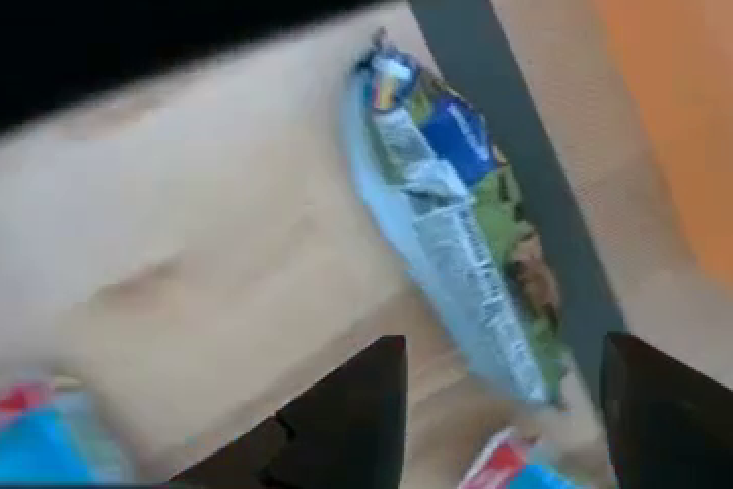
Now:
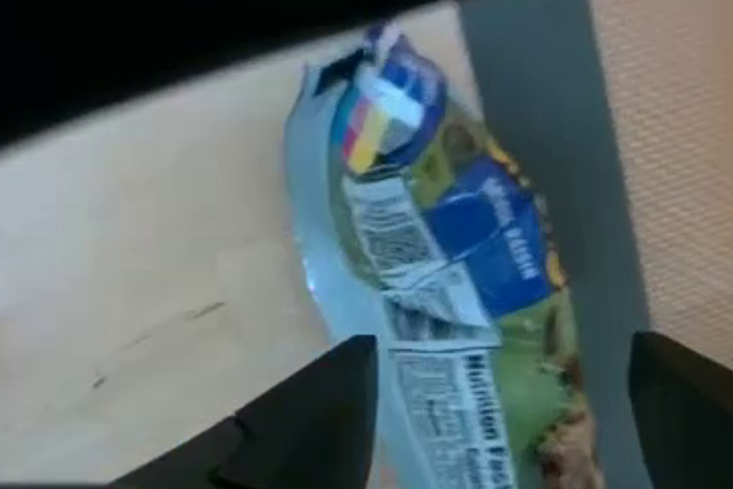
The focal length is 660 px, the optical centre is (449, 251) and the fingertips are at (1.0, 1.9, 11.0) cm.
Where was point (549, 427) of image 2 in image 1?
[512, 245]
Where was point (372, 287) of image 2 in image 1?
[398, 183]
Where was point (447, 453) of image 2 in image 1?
[458, 275]
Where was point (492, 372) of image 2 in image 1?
[474, 218]
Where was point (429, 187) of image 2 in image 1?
[420, 113]
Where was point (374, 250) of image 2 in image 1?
[396, 156]
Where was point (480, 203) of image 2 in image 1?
[450, 121]
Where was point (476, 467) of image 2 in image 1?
[476, 278]
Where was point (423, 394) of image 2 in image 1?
[437, 243]
